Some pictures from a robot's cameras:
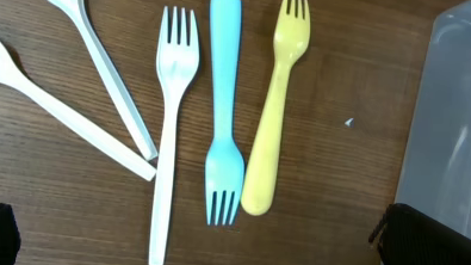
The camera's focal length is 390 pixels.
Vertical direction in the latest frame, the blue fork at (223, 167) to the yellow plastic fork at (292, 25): up.
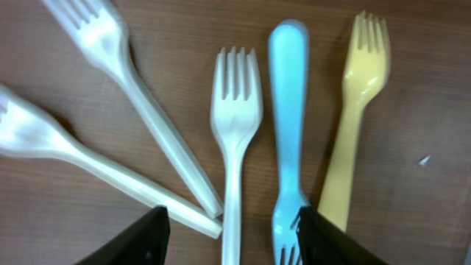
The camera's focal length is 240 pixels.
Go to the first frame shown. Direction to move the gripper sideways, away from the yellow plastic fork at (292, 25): left.
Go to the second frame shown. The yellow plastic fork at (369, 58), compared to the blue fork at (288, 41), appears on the right side in the image.
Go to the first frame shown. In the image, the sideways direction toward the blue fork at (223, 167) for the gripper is right.
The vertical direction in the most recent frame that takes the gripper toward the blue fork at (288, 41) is up.
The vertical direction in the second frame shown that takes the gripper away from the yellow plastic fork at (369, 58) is down.
